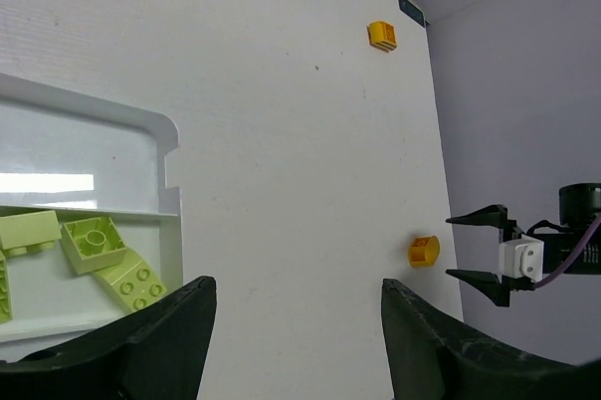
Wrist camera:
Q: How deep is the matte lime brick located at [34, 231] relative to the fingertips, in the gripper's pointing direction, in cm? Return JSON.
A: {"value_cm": 7.5}
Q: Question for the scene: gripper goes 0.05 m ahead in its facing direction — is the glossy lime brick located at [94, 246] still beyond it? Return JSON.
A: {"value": true}
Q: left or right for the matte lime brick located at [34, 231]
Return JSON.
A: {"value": "left"}
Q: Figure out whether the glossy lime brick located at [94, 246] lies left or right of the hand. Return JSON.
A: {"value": "left"}
